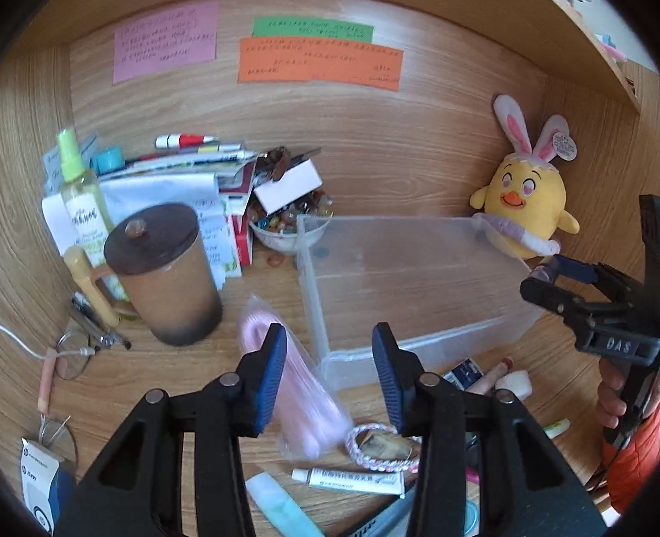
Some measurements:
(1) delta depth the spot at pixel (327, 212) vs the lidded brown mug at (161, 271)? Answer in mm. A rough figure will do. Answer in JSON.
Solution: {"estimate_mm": 157}
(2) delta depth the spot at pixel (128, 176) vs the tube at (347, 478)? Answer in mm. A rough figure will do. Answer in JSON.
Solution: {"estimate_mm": 28}
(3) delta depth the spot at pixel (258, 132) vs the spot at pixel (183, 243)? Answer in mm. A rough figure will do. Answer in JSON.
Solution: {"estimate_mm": 127}
